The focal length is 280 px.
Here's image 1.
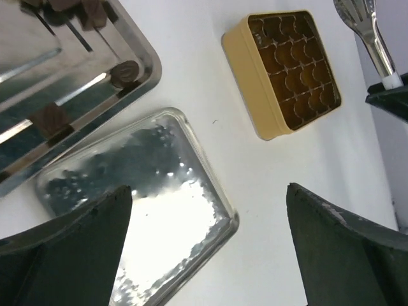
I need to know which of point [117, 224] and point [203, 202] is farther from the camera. point [203, 202]
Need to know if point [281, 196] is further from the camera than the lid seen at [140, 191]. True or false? True
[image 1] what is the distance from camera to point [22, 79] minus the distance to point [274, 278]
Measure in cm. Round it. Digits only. -14
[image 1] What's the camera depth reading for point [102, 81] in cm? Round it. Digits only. 31
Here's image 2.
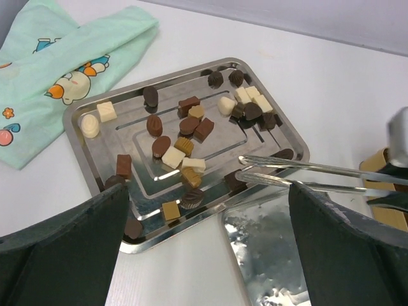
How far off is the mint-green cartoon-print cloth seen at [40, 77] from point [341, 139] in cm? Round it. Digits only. 52
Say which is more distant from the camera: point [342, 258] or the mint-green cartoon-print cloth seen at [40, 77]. mint-green cartoon-print cloth seen at [40, 77]
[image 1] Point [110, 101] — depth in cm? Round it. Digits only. 31
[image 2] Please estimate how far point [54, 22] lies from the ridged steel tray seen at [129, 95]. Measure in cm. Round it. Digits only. 20
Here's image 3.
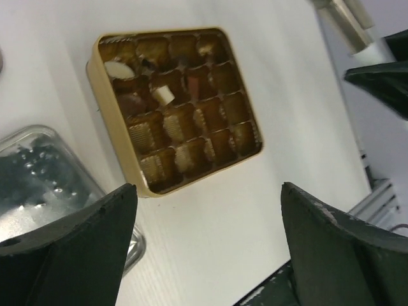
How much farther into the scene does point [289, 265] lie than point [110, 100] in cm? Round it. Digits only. 16
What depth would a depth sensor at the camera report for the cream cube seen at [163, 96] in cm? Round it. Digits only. 33
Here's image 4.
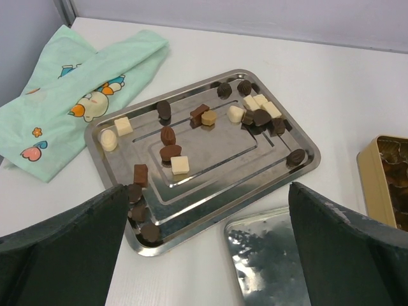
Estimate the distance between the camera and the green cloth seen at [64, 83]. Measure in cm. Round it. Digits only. 49
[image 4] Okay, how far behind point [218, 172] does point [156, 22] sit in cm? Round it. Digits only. 20
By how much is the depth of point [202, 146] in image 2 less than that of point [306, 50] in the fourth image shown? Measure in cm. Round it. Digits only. 18
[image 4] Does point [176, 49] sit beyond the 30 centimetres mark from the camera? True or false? True
